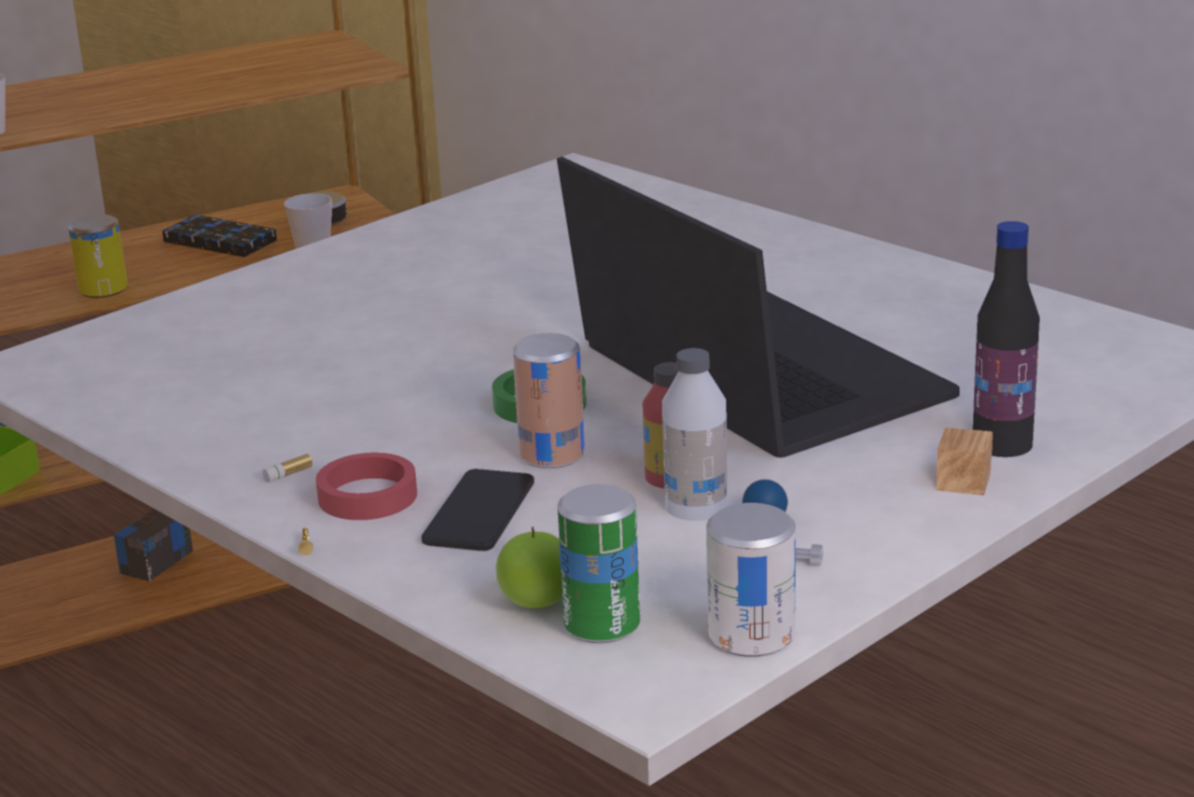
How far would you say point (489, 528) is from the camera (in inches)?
74.94

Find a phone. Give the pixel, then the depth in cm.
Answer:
(478, 510), 193.8 cm

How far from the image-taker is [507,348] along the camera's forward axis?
230.2cm

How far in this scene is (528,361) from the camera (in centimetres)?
197.9

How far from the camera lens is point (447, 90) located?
426.0cm

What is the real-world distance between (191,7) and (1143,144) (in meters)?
1.794

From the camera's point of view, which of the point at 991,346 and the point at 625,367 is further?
the point at 625,367

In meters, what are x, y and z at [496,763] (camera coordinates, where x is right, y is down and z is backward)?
(-0.142, 0.518, -2.890)

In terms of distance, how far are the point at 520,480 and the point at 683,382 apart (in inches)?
8.41

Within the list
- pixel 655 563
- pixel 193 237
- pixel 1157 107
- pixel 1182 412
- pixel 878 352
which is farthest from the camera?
pixel 1157 107

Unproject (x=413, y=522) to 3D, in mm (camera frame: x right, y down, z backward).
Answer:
(-174, 118, -1939)

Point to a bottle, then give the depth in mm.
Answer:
[694,440], 1882 mm

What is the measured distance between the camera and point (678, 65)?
408.6 centimetres

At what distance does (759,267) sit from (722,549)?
362mm

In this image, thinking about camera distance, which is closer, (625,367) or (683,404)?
(683,404)

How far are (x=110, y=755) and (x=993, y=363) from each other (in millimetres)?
1562

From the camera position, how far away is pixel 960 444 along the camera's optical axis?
1.937 metres

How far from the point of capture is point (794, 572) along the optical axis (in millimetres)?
1689

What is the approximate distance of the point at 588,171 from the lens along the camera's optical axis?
2.145 meters
